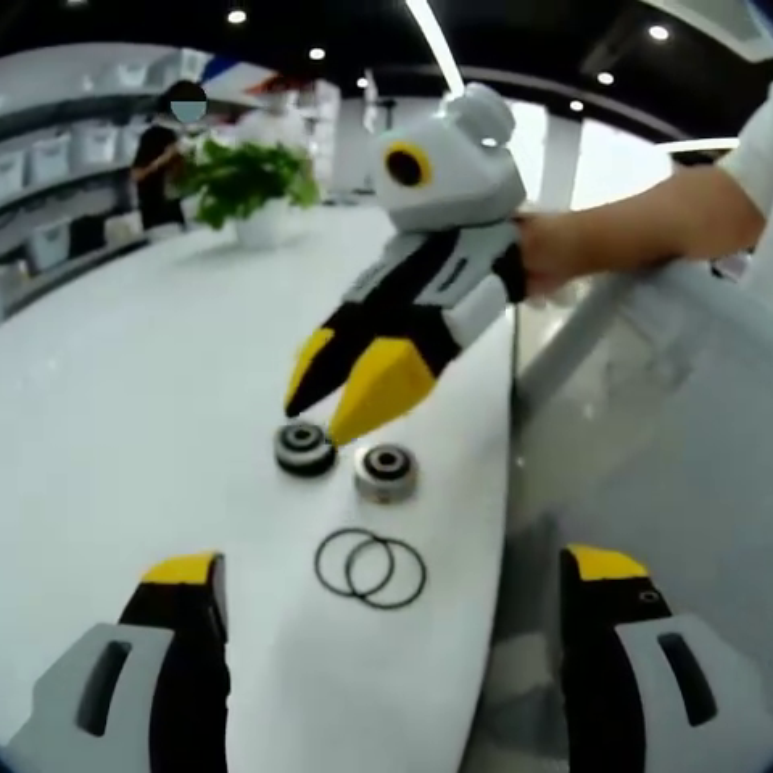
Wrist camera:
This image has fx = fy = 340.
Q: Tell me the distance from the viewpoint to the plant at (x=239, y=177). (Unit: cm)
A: In camera coordinates, the plant at (x=239, y=177) has a depth of 61.3 cm.
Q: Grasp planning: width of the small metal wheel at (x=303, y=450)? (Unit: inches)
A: To grasp the small metal wheel at (x=303, y=450), the gripper must open about 1.6 in.
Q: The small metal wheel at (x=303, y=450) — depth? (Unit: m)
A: Looking through the camera, the small metal wheel at (x=303, y=450) is about 0.217 m away.
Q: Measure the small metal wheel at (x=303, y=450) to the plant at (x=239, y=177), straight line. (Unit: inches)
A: Taking depth into account, the small metal wheel at (x=303, y=450) and the plant at (x=239, y=177) are 28.2 in apart.
